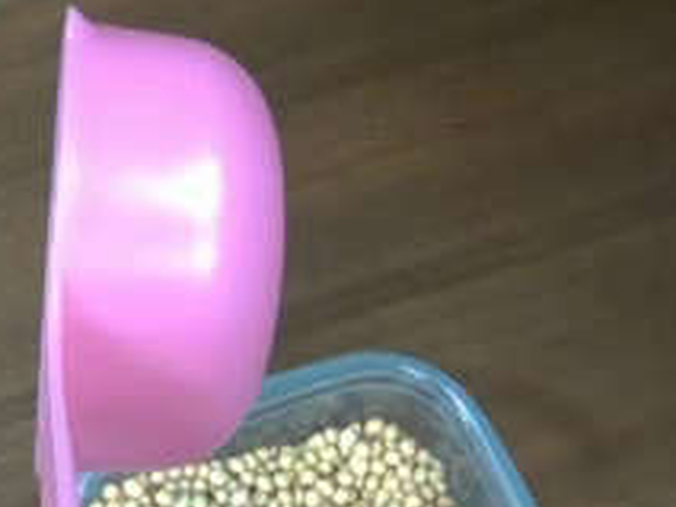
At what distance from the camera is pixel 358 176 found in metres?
0.51

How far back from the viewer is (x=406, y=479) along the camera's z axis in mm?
396

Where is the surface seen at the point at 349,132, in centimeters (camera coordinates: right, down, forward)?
(0.3, -5.8, 52.0)

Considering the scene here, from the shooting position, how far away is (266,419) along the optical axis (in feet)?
1.25

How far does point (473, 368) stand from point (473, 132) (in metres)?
0.12

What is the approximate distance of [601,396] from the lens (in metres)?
0.46

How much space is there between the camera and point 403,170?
20.09 inches

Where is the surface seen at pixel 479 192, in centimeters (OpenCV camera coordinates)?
(6.2, -2.7, 50.5)

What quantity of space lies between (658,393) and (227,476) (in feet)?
0.61

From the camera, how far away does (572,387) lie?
1.506 feet

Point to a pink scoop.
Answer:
(157,240)

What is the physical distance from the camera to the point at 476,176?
510mm

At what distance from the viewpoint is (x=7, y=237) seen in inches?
19.02

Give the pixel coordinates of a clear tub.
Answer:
(511, 483)
